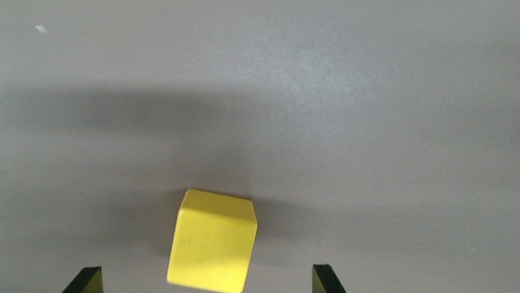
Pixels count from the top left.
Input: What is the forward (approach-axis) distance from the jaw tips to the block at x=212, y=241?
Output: 5.8 centimeters ahead.
